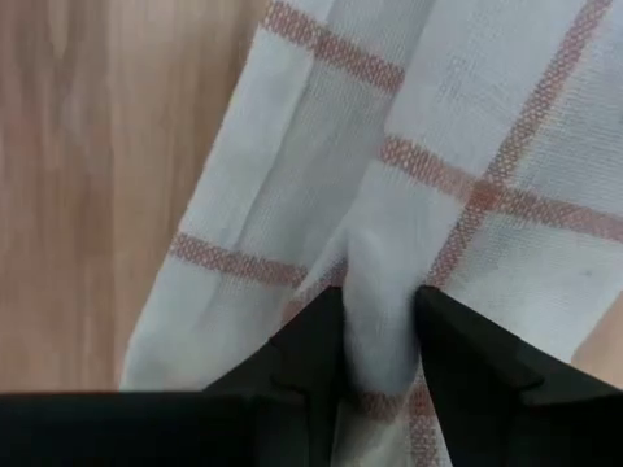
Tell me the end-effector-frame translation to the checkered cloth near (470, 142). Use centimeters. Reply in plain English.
Head 2.2 cm to the right, 4.2 cm up and 1.3 cm forward.
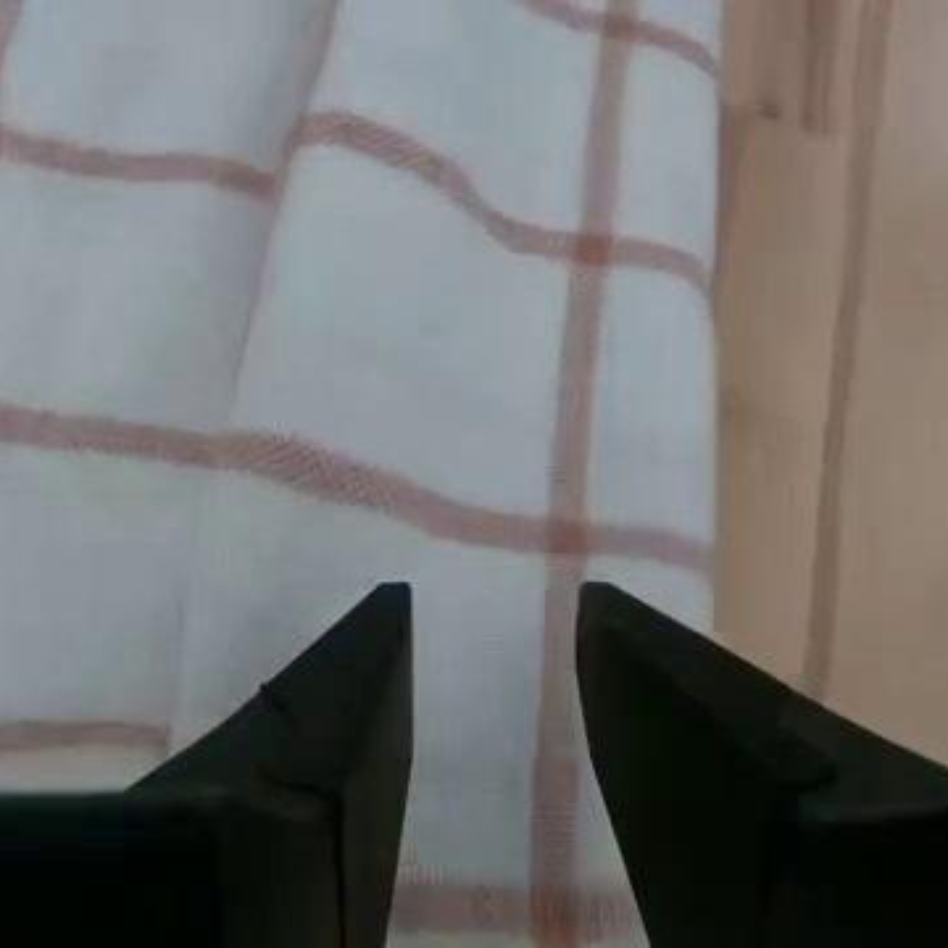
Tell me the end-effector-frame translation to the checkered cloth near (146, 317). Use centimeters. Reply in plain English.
Head 6.1 cm to the left, 3.1 cm up and 6.0 cm forward.
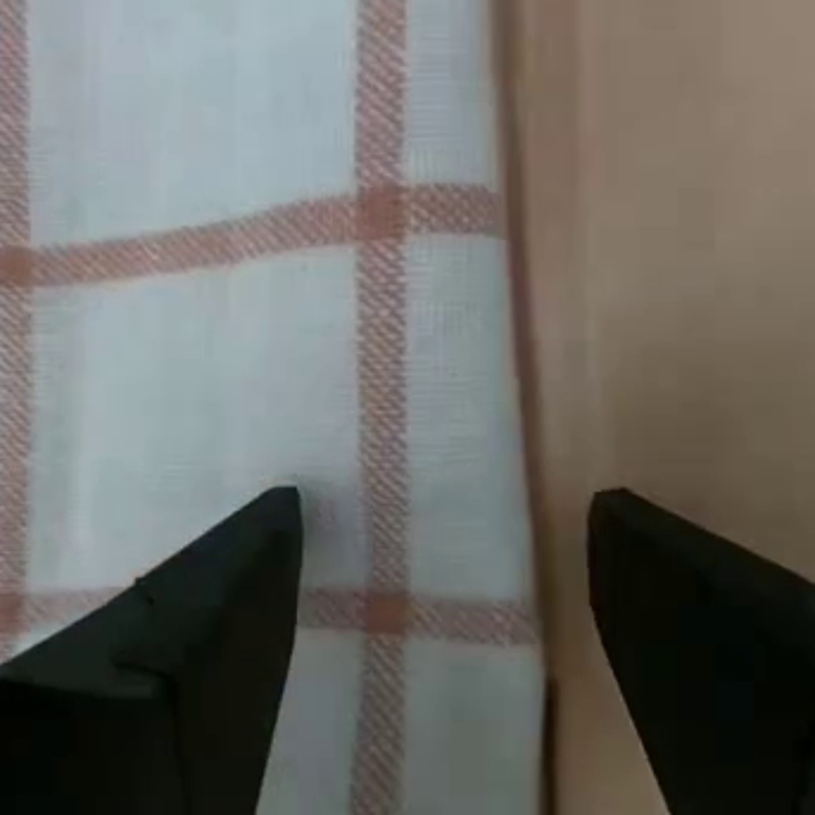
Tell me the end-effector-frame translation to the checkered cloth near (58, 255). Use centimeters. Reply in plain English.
Head 6.4 cm to the left, 3.4 cm up and 3.2 cm forward.
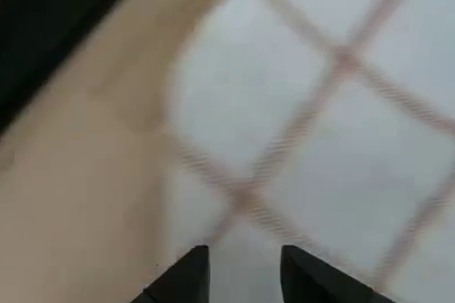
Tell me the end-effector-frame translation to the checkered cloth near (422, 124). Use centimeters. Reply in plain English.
Head 6.8 cm to the right, 3.7 cm up and 4.2 cm forward.
